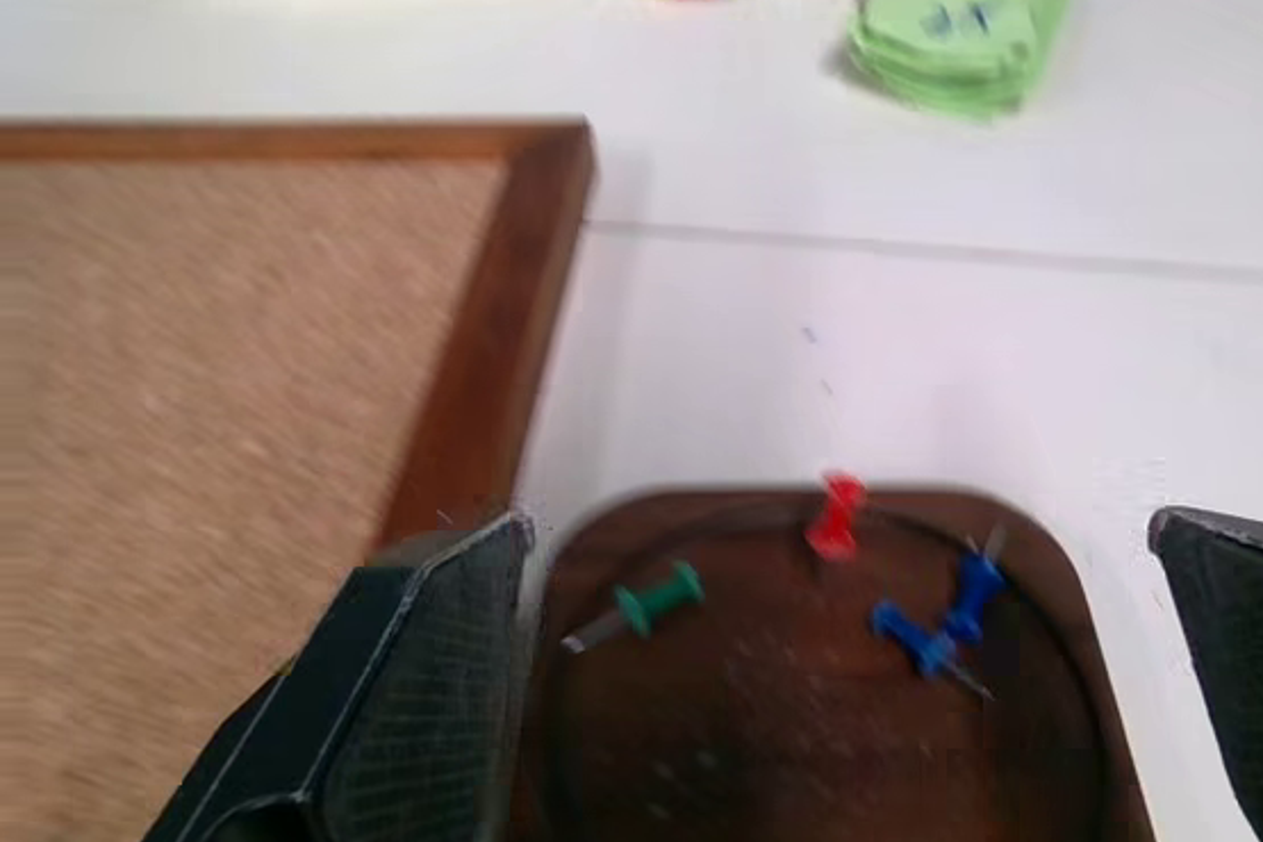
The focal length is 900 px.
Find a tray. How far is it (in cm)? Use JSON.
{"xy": [831, 754], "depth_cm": 13.9}
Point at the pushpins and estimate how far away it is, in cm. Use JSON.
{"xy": [918, 640], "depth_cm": 15.0}
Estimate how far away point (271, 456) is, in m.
0.175
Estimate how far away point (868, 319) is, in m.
0.212
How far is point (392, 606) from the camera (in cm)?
7.1
